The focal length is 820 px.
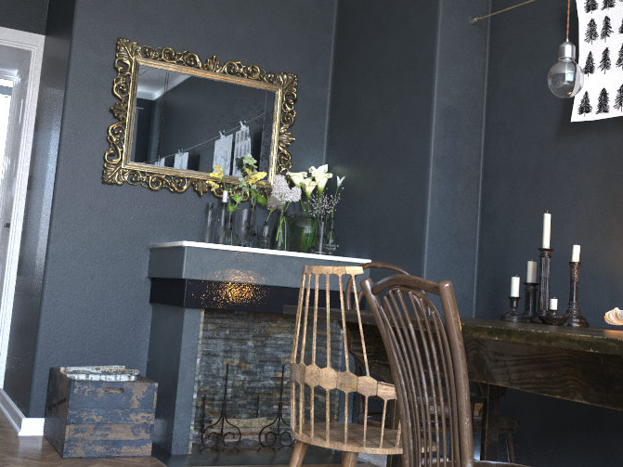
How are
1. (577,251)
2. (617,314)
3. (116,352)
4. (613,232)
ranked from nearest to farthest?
1. (617,314)
2. (577,251)
3. (613,232)
4. (116,352)

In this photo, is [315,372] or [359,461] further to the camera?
[359,461]

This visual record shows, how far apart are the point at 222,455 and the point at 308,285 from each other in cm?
180

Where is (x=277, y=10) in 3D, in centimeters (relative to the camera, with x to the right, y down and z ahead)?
(-20, -129, 472)

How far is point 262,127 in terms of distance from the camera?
15.2ft

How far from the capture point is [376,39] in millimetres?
4414

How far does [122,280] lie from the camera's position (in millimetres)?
4279

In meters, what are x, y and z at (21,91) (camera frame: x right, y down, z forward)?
(-2.12, -1.04, 6.04)

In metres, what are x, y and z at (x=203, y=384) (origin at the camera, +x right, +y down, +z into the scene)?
(-0.57, 0.80, 4.40)

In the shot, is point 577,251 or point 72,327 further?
point 72,327

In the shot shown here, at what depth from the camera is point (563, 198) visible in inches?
135

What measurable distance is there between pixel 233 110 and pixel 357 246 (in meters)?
1.03

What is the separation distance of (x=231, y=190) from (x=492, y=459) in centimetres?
217

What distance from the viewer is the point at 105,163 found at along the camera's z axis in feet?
13.9

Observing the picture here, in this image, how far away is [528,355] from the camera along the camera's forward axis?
81.7 inches

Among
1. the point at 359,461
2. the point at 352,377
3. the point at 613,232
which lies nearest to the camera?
the point at 352,377

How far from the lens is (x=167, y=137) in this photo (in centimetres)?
438

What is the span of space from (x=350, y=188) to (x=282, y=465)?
1.54 m

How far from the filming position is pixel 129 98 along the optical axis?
429cm

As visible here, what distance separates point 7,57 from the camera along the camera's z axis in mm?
5627

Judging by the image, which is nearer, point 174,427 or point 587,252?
point 587,252

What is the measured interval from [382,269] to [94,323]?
4.85ft

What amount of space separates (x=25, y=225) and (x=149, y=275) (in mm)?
1132
